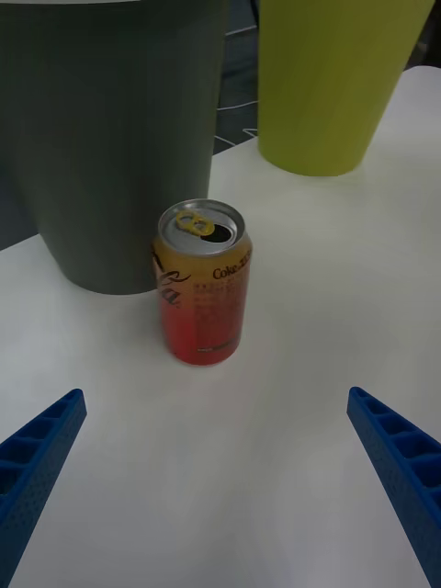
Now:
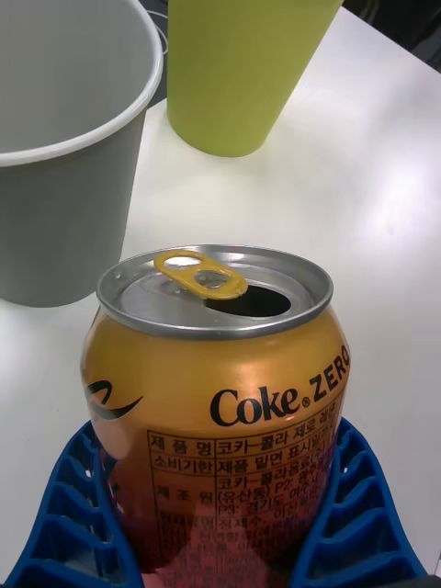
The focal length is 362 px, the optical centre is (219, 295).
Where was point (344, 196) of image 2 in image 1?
out of view
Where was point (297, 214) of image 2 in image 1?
[400, 224]
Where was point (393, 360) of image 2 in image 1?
out of view
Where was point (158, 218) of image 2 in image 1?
hidden
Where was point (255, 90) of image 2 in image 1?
[345, 89]
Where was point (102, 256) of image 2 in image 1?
hidden
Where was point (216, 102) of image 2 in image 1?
[304, 110]
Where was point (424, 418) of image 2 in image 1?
out of view
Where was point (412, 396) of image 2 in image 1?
out of view
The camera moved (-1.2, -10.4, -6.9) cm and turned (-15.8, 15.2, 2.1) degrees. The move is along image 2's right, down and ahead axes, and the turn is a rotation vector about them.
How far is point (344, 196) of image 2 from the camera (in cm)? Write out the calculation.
In image 1: out of view, so can't triangulate
Estimated depth ≈ 55.6 cm
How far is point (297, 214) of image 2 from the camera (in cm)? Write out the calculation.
In image 1: (400, 224)
Lens distortion: small
Corrected for the turn = (400, 224) rotated by (15.8, -15.2, -2.1) degrees = (298, 118)
Disparity in y = 118 − 214 = -96 px
Pixels from centre = 118 − 295 = -177 px
Depth = (focal length × move down − pixels from centre × move ahead) ÷ disparity = (362 × (-10.4) − (-177) × (-6.9)) ÷ (-96) = (-3764.8 − 1221.3) ÷ (-96) = -4986.1 ÷ (-96) = 51.9 cm
